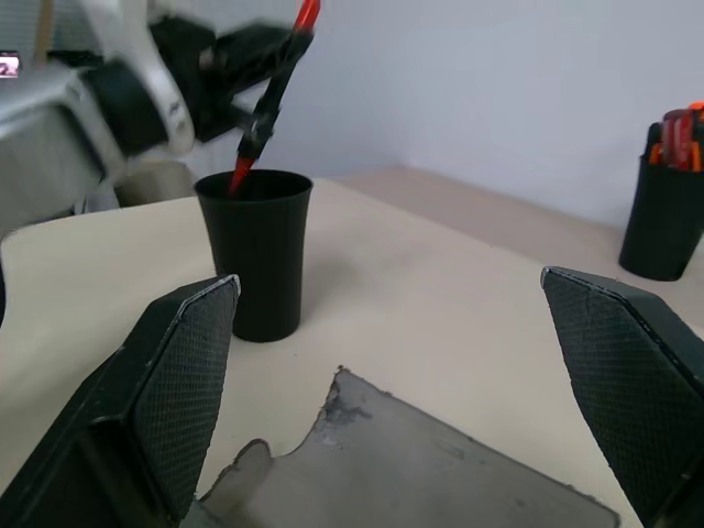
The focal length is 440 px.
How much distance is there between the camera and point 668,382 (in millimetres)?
62

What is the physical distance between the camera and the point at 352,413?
0.846 ft

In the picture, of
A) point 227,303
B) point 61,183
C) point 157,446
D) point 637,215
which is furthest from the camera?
point 637,215

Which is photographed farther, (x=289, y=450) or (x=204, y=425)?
(x=289, y=450)

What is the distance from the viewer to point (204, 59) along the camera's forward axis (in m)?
0.225

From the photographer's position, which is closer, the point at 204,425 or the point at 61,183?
the point at 204,425

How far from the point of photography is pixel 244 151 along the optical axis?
272 mm

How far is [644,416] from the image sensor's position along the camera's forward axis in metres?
0.067

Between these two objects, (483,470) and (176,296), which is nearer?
(176,296)

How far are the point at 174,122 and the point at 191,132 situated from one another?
0.012 metres

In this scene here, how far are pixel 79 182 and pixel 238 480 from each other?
0.162 m

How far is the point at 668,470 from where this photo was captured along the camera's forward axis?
61mm

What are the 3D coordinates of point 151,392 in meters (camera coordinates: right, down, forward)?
(-0.027, 0.018, 0.060)

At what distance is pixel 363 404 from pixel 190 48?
0.713 feet

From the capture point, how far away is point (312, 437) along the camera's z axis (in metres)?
0.250

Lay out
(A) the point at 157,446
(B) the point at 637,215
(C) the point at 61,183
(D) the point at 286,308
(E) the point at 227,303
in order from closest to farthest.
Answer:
1. (A) the point at 157,446
2. (E) the point at 227,303
3. (C) the point at 61,183
4. (D) the point at 286,308
5. (B) the point at 637,215

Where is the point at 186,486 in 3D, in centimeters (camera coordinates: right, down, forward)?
(-2.6, 3.7, 7.0)

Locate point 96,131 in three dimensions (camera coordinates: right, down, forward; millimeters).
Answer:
(-117, -62, 202)

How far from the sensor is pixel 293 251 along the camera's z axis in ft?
1.041

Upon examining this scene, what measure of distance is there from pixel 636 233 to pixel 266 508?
45.4cm

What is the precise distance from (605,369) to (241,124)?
0.225 metres

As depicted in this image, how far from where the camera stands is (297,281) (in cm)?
34.2
